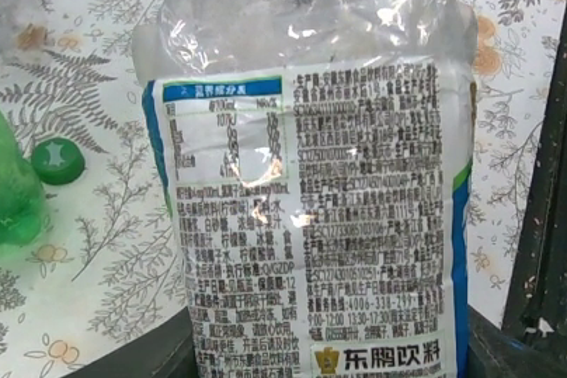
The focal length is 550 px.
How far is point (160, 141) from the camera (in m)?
0.092
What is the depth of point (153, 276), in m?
0.324
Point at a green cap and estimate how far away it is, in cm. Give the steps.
Pixel: (56, 159)
Endpoints: (48, 141), (68, 181)
Span in pixels = √((68 − 48)² + (181 − 141)²) = 45 px
Actual span ≈ 2.9 cm
Depth = focal length × actual span ÷ span in pixels = 550 × 2.9 ÷ 45 = 35.4 cm
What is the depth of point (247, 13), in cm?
9.1
